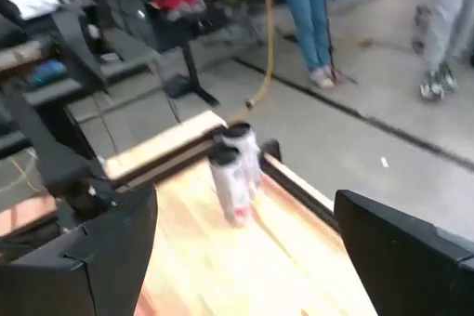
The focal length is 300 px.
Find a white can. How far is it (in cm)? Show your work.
Position in the image: (226, 162)
Edges: (215, 188), (246, 182)
Span in pixels = √((246 − 215)² + (188 − 182)²) = 32 px
Physical span ≈ 5.4 cm
Depth = focal length × physical span ÷ span in pixels = 300 × 5.4 ÷ 32 = 50.6 cm
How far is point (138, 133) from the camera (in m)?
2.391
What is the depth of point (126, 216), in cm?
8.0
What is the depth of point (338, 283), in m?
0.456
